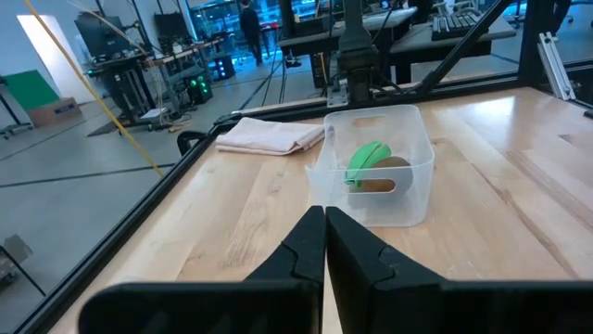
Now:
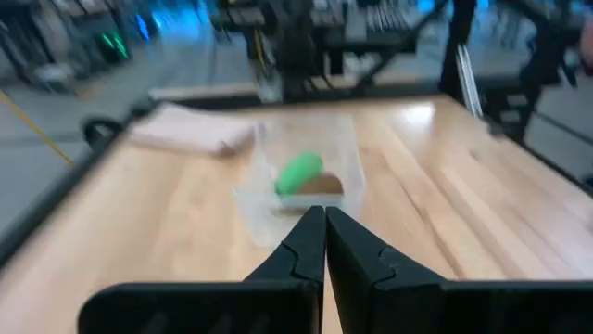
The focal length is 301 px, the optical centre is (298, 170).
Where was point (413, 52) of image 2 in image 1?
[488, 54]
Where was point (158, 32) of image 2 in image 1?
[234, 72]
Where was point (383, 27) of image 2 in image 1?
[450, 30]
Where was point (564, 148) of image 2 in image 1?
out of view
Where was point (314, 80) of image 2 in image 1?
[380, 87]
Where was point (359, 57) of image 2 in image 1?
[427, 65]
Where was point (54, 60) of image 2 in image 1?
[154, 105]
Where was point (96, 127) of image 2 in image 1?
[189, 141]
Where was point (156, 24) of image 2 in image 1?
[232, 65]
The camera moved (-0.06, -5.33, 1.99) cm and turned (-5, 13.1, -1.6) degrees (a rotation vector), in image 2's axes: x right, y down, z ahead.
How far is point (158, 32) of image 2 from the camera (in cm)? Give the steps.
In image 1: (234, 72)
Lens distortion: small
With the camera's turn undone = (234, 72) rotated by (5, -13.1, 1.6) degrees = (157, 30)
Shift in y = 30 - 32 = -2 px, too small to triangulate
Depth by eye ≈ 460.4 cm
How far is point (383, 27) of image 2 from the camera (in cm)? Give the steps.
In image 1: (450, 30)
Lens distortion: small
With the camera's turn undone = (450, 30) rotated by (5, -13.1, 1.6) degrees = (380, 14)
Shift in y = 14 - 27 = -13 px
Pixels from centre = 14 - 170 = -156 px
Depth = (focal length * move down - pixels from centre * move ahead) / shift = (301 * (-5.33) - (-156) * 1.99) / (-13) = (-1604.33 - (-310.44)) / (-13) = -1293.89 / (-13) = 99.5 cm
